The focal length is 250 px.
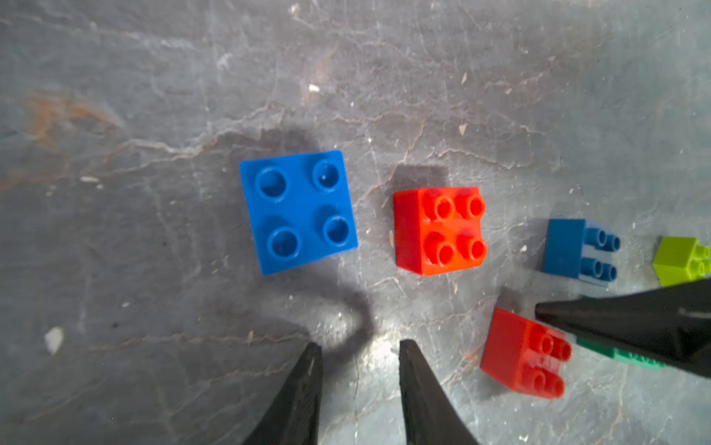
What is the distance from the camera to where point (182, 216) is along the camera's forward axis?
81 millimetres

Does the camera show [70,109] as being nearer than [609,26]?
Yes

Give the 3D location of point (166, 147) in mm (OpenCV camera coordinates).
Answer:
(-61, -21, 79)

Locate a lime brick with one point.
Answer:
(682, 260)

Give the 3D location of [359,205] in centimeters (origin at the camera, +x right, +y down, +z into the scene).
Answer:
(0.1, -0.4, 10.5)

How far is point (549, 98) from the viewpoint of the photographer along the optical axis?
0.156 meters

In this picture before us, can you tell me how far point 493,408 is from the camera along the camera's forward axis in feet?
0.445

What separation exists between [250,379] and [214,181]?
6.6cm

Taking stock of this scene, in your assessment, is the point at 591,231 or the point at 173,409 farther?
the point at 591,231

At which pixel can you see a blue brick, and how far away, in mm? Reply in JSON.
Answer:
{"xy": [298, 211], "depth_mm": 75}

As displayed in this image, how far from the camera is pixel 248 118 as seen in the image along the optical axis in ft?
0.290

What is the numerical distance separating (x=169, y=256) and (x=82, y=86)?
0.051 meters

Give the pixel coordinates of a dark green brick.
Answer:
(623, 356)

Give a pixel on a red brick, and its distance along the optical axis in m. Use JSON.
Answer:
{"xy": [441, 231], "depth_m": 0.097}

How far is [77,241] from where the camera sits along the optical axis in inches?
2.79

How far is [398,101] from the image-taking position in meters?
0.113

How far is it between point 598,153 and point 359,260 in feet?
0.646

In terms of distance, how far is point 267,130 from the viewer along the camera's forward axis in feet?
0.298

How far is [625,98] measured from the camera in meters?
0.193

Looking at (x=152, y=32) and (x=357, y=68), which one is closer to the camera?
(x=152, y=32)

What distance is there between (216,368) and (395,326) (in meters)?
0.071
